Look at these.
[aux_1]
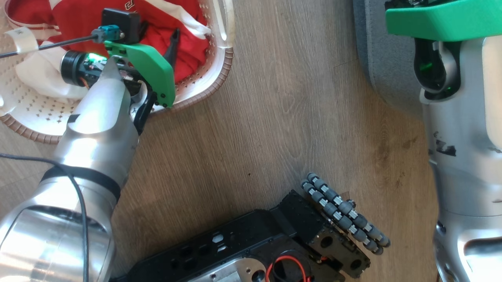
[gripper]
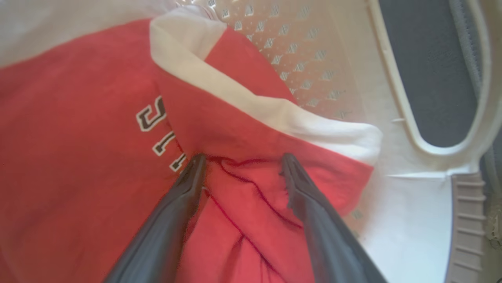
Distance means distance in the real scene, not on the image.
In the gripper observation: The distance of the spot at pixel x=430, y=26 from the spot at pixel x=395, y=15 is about 4.8 cm.
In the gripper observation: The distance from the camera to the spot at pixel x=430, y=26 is 22.5 cm.
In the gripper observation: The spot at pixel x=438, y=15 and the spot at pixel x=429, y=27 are 1.6 cm apart.
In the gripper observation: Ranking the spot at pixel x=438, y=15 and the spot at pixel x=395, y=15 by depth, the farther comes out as the spot at pixel x=395, y=15.
